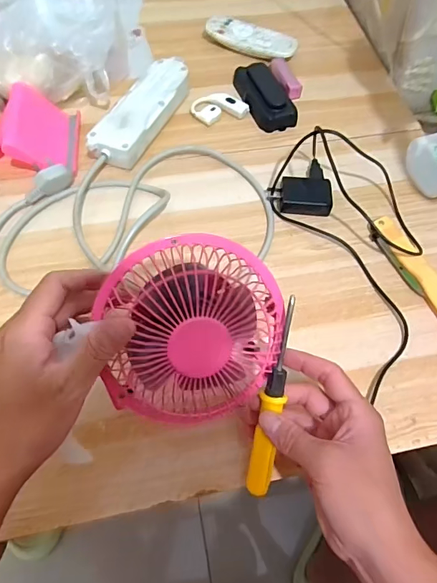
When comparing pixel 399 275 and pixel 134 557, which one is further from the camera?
pixel 134 557

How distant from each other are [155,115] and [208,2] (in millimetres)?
324

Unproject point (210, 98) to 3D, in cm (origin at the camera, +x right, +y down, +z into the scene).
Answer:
(-0.9, -24.2, 51.8)

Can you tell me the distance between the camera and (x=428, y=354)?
383mm

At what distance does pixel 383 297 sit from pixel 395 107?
295mm

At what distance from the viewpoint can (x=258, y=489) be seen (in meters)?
0.307

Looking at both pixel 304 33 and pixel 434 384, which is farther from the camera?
pixel 304 33

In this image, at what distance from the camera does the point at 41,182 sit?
421 mm

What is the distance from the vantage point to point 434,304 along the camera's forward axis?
1.315 ft

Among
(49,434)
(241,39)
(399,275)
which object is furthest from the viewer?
(241,39)

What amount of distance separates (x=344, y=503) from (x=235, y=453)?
0.113 meters

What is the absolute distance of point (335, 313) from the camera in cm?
39.9

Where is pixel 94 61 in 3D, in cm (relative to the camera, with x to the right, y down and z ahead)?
(-14.3, -26.5, 47.7)

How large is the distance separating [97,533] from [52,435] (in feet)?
3.359

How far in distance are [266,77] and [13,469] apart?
1.679ft

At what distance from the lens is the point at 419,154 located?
483mm

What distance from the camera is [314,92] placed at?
0.553 m

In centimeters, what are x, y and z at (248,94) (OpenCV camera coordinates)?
(3.7, -24.7, 51.9)

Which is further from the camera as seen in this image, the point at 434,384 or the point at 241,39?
the point at 241,39

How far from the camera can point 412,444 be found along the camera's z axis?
348 millimetres

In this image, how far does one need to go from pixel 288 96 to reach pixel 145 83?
18.0 cm

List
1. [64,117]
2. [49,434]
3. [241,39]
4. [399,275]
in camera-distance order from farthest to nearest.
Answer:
[241,39] → [64,117] → [399,275] → [49,434]

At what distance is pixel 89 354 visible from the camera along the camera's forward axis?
228 mm
